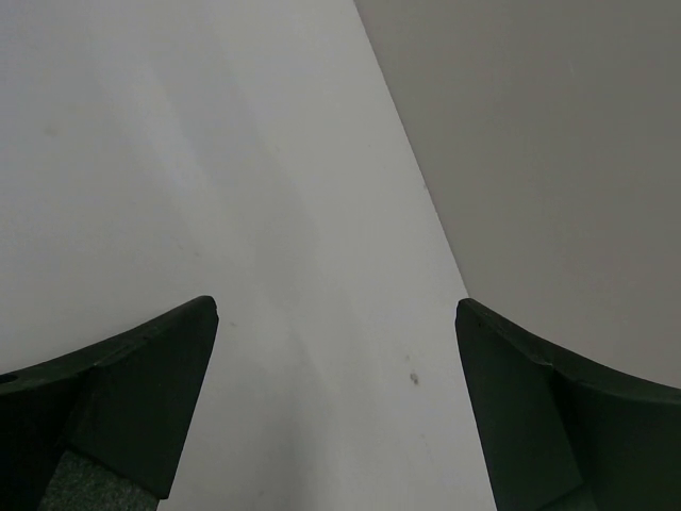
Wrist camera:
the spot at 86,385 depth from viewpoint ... 78 mm
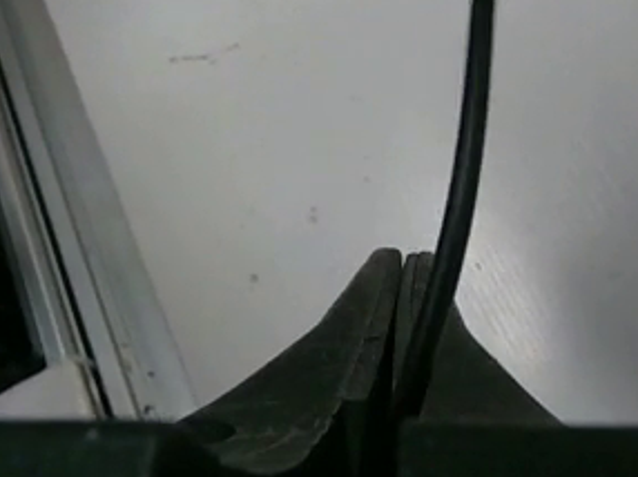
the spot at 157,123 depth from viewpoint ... 474 mm
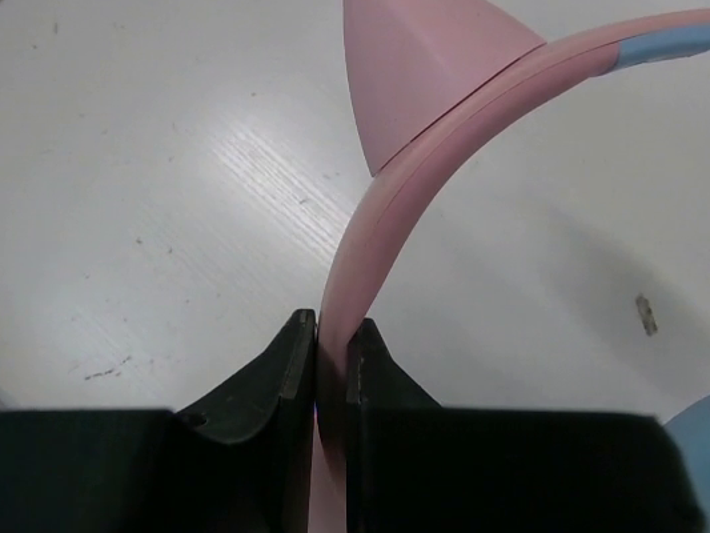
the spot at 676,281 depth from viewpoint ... 399 mm
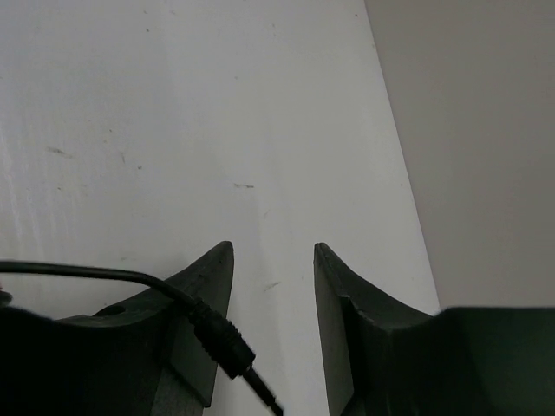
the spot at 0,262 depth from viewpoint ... 108 mm
